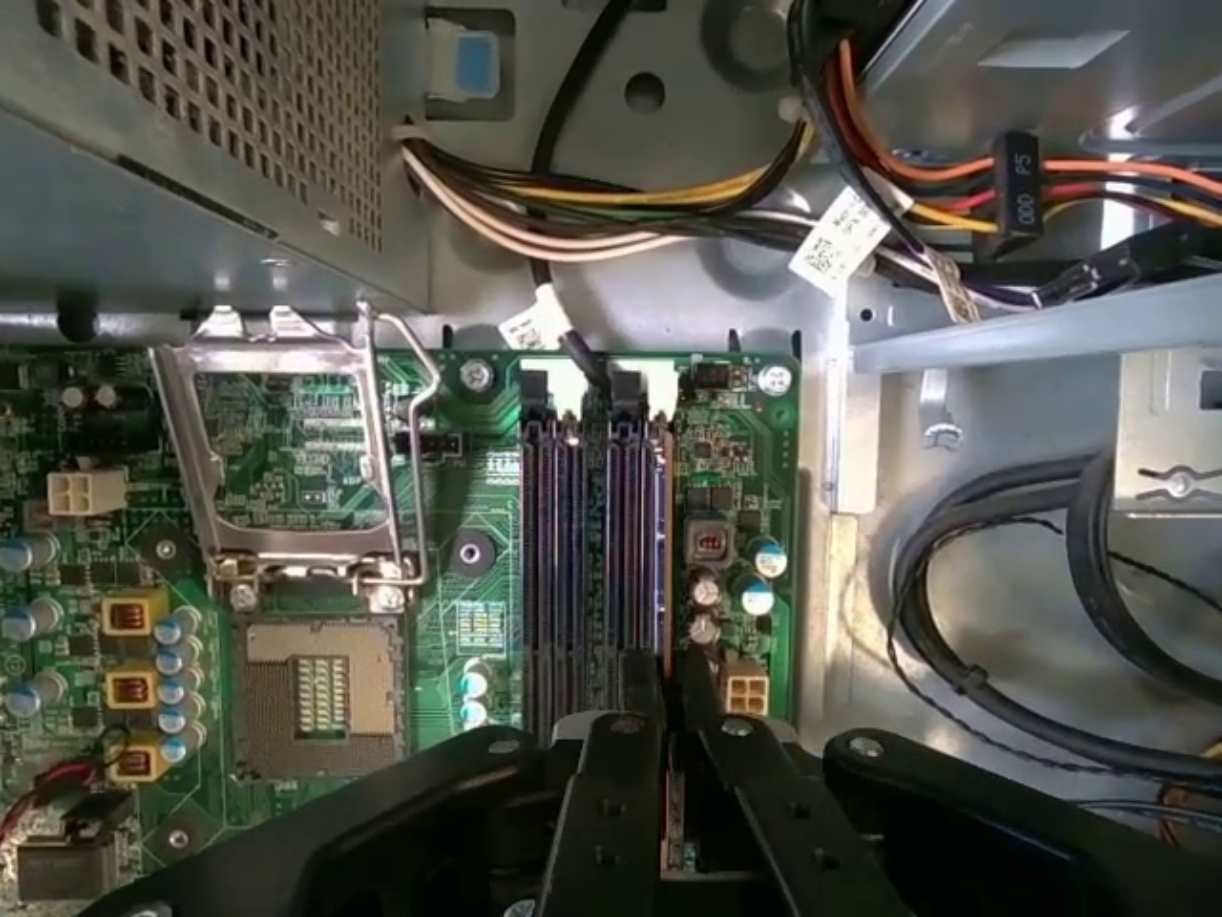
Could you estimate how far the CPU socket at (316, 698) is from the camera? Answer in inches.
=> 7.4 in.
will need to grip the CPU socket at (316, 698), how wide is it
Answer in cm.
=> 4.2 cm.
